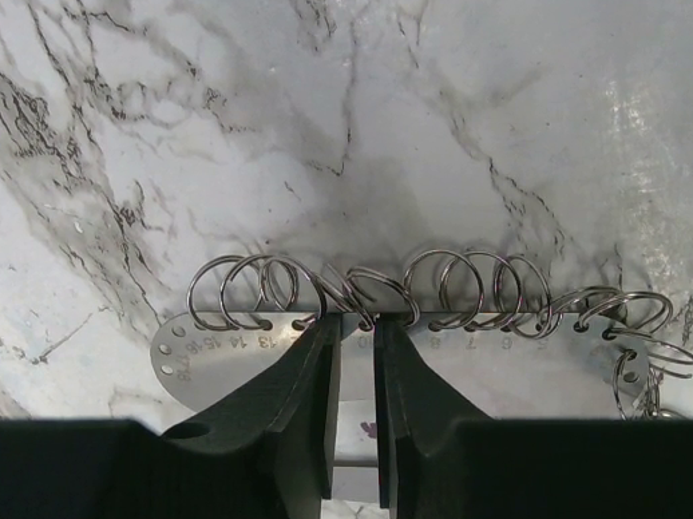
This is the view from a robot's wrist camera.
which of the spot at pixel (x=509, y=205) and the spot at pixel (x=38, y=170) does the camera see from farther away
=> It would be the spot at pixel (x=38, y=170).
which of the spot at pixel (x=626, y=210) and the spot at pixel (x=198, y=193) does the camera see from farther away
=> It would be the spot at pixel (x=198, y=193).
What is the distance between the camera and the spot at pixel (x=411, y=131)?
=> Depth: 0.135 m.
Does the spot at pixel (x=242, y=38) sit beyond the 0.08 m mark from the camera?
=> yes
How far does the spot at pixel (x=626, y=210) sit from the spot at pixel (x=242, y=38)?
=> My estimate is 0.108 m.
i need the depth for the spot at pixel (x=510, y=321)
=> About 0.149 m from the camera.
How far are the spot at pixel (x=198, y=193) and the spot at pixel (x=38, y=170) from each other?
=> approx 0.050 m
Say how far the spot at pixel (x=510, y=321) is from the spot at pixel (x=509, y=205).
=> The distance is about 0.035 m.
